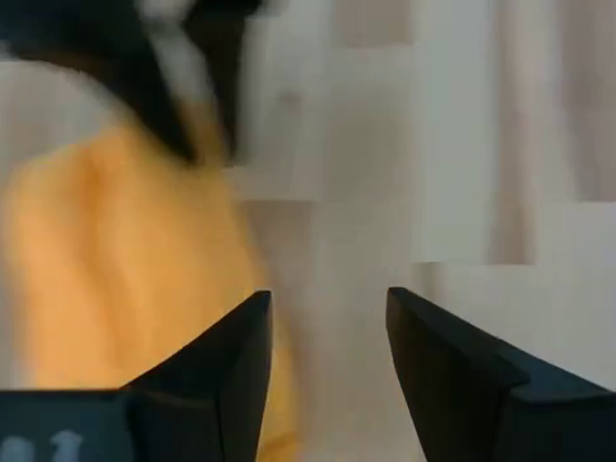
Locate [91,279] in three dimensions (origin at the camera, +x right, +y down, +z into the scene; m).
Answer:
(-0.094, 0.021, 0.174)

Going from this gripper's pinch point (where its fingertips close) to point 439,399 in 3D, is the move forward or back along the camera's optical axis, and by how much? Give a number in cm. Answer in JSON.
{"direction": "back", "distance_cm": 3.3}

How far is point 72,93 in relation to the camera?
217 mm

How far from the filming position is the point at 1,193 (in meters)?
0.21

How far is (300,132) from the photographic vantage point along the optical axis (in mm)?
197

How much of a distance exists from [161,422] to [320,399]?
145mm

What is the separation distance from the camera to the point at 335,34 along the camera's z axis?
20.5 centimetres

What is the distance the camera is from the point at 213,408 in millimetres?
54

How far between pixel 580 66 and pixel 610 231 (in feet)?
0.24

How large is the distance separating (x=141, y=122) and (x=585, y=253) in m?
0.18

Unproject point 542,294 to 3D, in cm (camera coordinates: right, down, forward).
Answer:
(9.4, 2.6, 17.1)

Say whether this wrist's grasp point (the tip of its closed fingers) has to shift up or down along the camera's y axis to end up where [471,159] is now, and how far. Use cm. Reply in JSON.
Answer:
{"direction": "up", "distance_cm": 5.1}

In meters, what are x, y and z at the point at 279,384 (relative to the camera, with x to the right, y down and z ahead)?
(-0.012, 0.064, 0.173)

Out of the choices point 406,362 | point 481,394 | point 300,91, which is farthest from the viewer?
point 300,91

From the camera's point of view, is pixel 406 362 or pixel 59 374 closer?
pixel 406 362

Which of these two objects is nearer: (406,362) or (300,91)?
(406,362)

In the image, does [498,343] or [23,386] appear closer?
[498,343]

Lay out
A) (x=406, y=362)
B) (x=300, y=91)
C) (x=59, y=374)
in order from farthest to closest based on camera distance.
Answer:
1. (x=300, y=91)
2. (x=59, y=374)
3. (x=406, y=362)

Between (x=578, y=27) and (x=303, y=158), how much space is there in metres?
0.14

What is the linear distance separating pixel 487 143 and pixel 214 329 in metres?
0.15

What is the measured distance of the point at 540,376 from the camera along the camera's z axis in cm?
6.2

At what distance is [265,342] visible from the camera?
87mm

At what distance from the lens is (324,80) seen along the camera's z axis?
20.1cm

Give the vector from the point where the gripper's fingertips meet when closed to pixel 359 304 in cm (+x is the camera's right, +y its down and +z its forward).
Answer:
(1.7, 1.1, 6.8)

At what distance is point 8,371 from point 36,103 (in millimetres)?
140

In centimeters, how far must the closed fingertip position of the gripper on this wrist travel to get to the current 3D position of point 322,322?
7.1

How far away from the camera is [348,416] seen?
0.17 m
